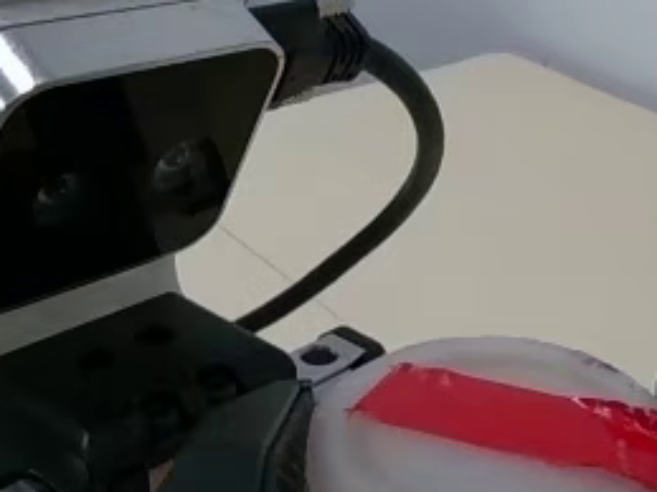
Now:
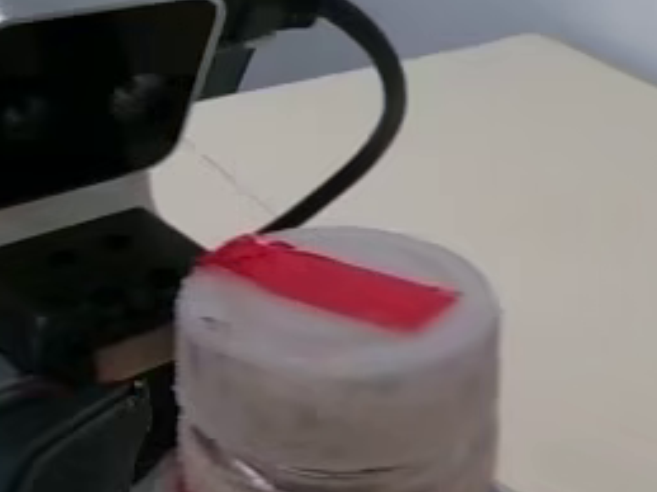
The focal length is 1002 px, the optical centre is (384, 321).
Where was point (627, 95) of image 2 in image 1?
[601, 112]
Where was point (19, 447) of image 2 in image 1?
on the gripper
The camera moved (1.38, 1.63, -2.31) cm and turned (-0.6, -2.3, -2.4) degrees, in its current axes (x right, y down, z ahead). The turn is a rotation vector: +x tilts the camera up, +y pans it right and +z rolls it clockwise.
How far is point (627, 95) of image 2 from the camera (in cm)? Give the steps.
Same point in image 1: (601, 112)
Lens distortion: small
Without the rotation = (601, 112) rotated by (0.6, 2.3, 2.4) degrees = (653, 109)
Parallax in x = 653 − 627 = 26 px
Pixels from centre = 653 − 384 = 269 px
Depth = (focal length × move right − pixels from centre × move ahead) ÷ parallax = (1002 × 1.38 − 269 × (-2.31)) ÷ 26 = (1382.76 − (-621.39)) ÷ 26 = 2004.15 ÷ 26 = 77.1 cm
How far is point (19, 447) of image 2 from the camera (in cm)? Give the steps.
Same point in image 1: it moves with the camera, so can't triangulate
Depth ≈ 7.9 cm
